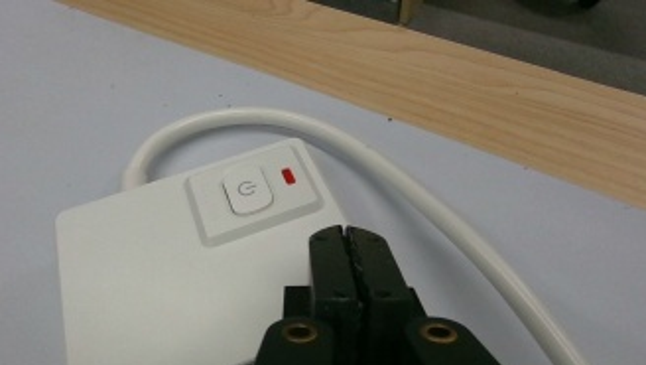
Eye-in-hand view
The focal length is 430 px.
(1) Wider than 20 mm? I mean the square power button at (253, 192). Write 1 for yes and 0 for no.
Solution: 1
